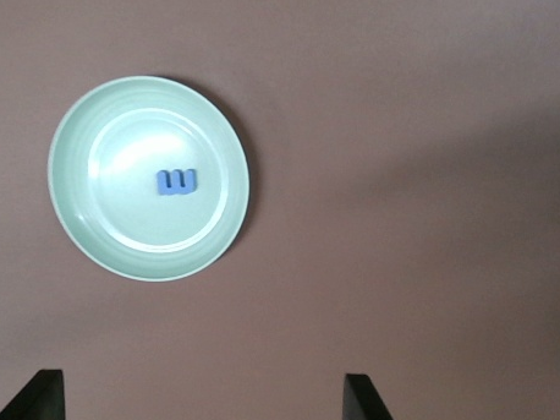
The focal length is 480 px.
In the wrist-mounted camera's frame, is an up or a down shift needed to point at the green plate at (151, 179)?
Up.

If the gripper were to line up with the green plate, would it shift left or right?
Left.

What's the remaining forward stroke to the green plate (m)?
Approximately 0.321 m.

